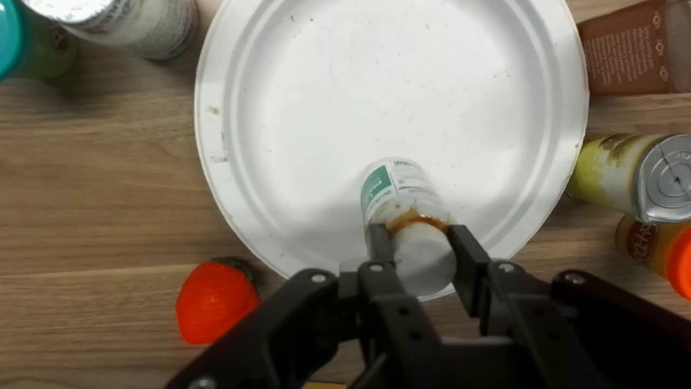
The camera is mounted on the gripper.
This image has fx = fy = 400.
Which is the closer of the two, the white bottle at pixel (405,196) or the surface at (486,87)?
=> the white bottle at pixel (405,196)
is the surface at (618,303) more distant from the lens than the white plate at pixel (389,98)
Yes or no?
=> no
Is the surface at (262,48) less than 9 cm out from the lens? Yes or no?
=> no
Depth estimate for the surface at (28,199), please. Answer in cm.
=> approx. 23.1 cm
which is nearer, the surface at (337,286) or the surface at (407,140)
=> the surface at (337,286)
